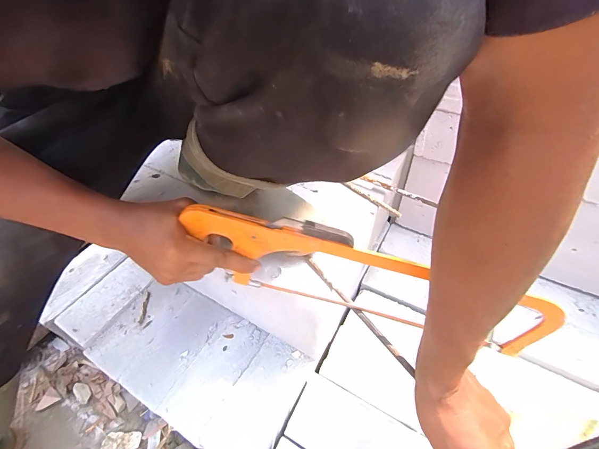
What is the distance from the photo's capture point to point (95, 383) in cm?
69.7

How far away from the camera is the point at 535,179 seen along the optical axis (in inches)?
5.60

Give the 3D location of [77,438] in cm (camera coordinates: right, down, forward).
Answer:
(-47.1, 45.5, 63.7)

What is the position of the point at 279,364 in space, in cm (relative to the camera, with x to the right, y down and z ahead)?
(-3.5, 24.3, 52.0)

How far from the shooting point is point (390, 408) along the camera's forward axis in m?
0.48

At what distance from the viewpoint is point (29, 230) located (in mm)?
359

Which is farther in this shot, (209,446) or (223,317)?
(223,317)

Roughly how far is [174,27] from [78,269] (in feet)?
2.28

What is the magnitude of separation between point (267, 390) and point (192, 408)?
0.12m

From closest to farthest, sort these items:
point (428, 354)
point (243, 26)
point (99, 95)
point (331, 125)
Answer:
point (243, 26), point (331, 125), point (428, 354), point (99, 95)

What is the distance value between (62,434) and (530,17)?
94.9 centimetres

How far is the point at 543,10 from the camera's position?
9.9cm

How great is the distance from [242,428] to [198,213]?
371 millimetres

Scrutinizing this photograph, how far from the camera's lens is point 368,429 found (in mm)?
461

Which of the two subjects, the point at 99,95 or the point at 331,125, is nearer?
the point at 331,125

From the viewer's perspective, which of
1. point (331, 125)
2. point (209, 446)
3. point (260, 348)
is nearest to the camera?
point (331, 125)

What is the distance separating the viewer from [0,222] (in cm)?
33.9

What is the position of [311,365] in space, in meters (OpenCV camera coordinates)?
(0.021, 0.245, 0.520)

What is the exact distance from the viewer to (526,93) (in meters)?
0.12

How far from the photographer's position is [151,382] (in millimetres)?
530

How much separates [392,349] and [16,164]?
0.43 meters

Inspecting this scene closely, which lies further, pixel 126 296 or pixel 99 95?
pixel 126 296

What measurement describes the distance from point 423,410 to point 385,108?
299 mm
